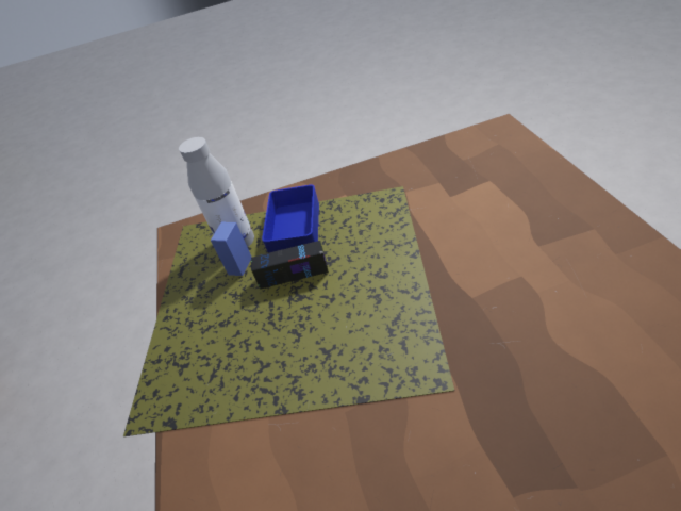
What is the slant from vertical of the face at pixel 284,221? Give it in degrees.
About 90°.
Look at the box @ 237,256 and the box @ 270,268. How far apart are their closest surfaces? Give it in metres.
About 0.021 metres.
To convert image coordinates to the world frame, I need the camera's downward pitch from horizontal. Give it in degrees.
About 44°.
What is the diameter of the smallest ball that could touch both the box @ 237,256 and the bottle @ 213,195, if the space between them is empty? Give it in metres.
About 0.009 metres.
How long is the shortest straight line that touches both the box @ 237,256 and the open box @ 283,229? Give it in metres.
About 0.022 metres.
